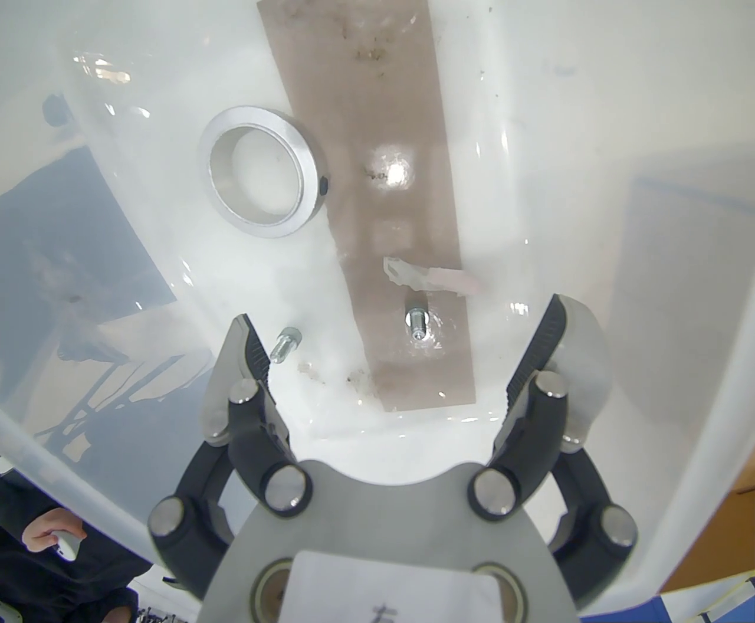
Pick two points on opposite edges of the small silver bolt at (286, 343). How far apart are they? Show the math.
Actual size: about 2.3 cm
Endpoints: (275, 363), (295, 328)
Size in the image = sqrt((295 - 275)^2 + (363 - 328)^2) = 40 px
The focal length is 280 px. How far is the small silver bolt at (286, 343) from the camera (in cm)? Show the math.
Depth = focal length * actual size / size in the image = 280 * 2.3 / 40 = 16.1 cm
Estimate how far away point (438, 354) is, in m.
0.167
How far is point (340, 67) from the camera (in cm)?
10.1
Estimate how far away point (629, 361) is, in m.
0.157
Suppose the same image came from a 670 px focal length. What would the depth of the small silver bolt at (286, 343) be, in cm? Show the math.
Depth = focal length * actual size / size in the image = 670 * 2.3 / 40 = 38.5 cm
